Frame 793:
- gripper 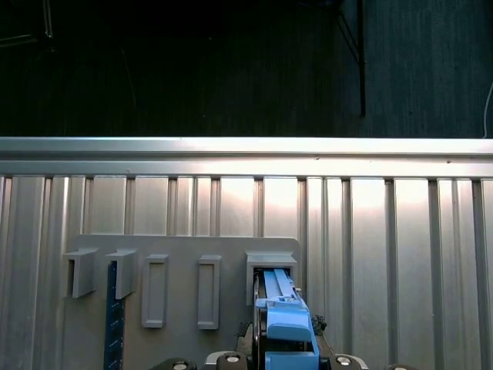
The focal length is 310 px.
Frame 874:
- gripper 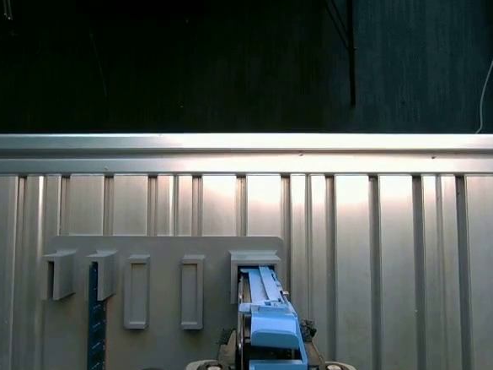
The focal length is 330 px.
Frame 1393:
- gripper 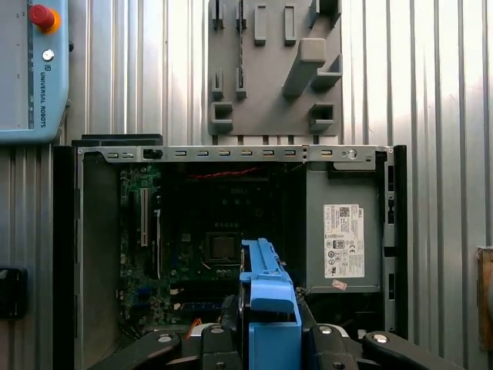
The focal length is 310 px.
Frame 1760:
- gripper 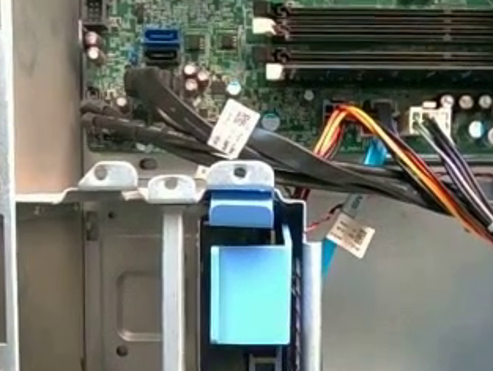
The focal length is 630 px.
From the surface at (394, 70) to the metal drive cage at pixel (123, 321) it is 18.0 cm.
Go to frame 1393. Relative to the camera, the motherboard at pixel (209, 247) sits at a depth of 45.5 cm.
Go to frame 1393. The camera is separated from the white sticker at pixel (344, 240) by 32.2 cm.
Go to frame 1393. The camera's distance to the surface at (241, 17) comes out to 44.9 cm.
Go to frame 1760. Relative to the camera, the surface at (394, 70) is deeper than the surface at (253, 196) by 11.3 cm.
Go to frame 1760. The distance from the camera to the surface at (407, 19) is 29.7 cm.
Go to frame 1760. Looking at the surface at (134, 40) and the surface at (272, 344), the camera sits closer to the surface at (272, 344).
